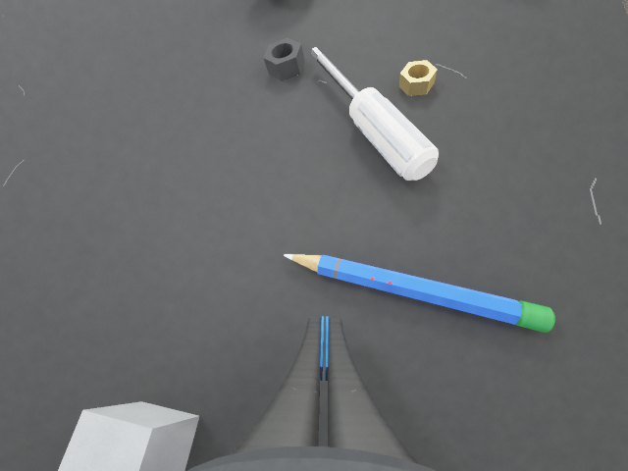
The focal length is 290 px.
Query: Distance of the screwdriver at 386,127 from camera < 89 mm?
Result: no
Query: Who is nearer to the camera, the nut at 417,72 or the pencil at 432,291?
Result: the pencil
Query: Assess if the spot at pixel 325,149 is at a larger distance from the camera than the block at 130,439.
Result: yes
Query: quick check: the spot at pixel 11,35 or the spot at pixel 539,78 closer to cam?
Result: the spot at pixel 539,78
